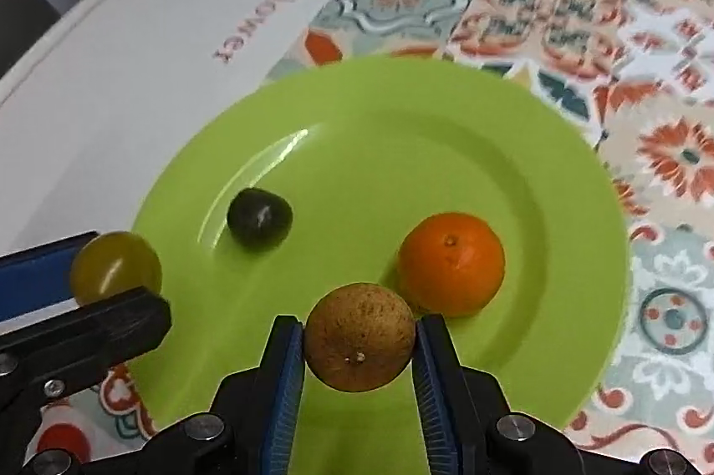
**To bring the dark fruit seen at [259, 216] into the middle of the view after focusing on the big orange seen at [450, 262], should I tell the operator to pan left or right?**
left

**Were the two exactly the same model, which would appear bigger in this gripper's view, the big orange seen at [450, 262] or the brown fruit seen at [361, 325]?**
the brown fruit

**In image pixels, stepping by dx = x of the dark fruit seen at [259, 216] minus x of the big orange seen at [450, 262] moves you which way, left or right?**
left

